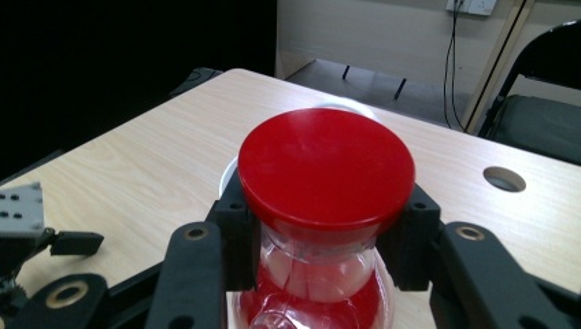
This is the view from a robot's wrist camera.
(1) closer one? the surface at (x=180, y=187) / the surface at (x=304, y=100)
Tell me briefly.
Solution: The surface at (x=180, y=187).
(2) Is the surface at (x=307, y=77) at less than 3 m from the camera? Reply YES or NO.
Solution: YES.
(3) What is the distance between the camera and the surface at (x=336, y=17)? Tell me briefly.
Solution: Close to 1.65 m.
(4) What's the depth of the surface at (x=455, y=167) in this frame? Tell me briefly.
Solution: 0.41 m.
(5) Estimate, in the real 3D scene, the distance from the surface at (x=307, y=77) to the surface at (x=466, y=144). Tell me briefly.
Solution: roughly 1.87 m
(6) Give the depth of the surface at (x=407, y=33) relative to the camera. Answer in a sentence.
Solution: The camera is 1.50 m from the surface at (x=407, y=33).
(7) Give the depth of the surface at (x=466, y=144) relative to the camera. Tell me briefly.
Solution: Approximately 0.45 m.
